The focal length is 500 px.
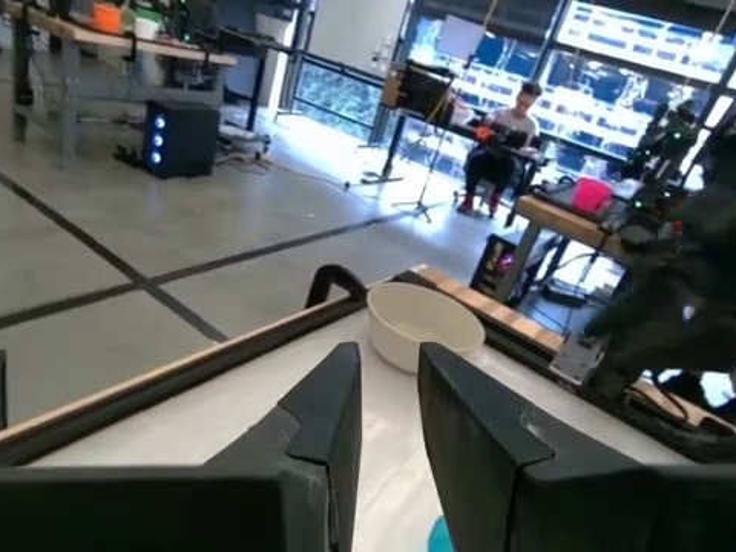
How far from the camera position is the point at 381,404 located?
0.572 m

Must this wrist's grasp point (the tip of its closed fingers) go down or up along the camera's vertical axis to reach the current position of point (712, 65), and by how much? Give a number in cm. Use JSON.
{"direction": "up", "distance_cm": 128.0}

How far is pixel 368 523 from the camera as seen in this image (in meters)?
0.413

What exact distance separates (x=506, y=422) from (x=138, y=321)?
1.706 metres

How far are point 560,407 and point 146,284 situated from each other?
5.075 feet

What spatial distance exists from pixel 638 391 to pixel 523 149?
2.654 m

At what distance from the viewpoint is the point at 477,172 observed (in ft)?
11.378

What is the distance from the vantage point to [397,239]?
3049mm

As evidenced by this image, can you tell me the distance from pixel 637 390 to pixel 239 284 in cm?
153.9

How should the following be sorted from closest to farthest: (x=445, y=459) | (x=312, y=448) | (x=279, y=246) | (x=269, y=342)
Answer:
(x=312, y=448) → (x=445, y=459) → (x=269, y=342) → (x=279, y=246)

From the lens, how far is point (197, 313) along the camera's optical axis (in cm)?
171.6

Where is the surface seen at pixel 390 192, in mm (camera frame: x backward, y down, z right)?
(-3802, -635, 162)

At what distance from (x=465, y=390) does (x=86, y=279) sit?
1906mm

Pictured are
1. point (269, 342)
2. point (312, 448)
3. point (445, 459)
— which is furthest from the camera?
point (269, 342)

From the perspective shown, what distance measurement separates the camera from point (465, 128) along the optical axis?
10.808 ft

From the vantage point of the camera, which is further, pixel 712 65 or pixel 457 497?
pixel 712 65

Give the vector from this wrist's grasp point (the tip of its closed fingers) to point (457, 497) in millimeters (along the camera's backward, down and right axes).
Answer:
(30, 16, 10)

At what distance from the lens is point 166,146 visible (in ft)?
8.532

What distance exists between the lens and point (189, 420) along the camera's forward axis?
45.1 centimetres

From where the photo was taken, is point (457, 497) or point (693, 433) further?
point (693, 433)

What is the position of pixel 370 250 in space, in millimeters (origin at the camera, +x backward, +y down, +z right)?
(-2753, -139, 7)

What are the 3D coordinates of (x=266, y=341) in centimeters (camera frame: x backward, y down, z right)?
(-59.2, 7.8, -12.4)

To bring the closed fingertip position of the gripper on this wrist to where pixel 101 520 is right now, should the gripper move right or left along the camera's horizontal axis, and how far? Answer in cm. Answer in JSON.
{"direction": "left", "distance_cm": 2.4}

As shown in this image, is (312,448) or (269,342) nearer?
(312,448)

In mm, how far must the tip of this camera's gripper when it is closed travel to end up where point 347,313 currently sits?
626

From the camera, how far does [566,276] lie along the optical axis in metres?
3.121

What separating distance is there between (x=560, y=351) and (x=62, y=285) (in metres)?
1.576
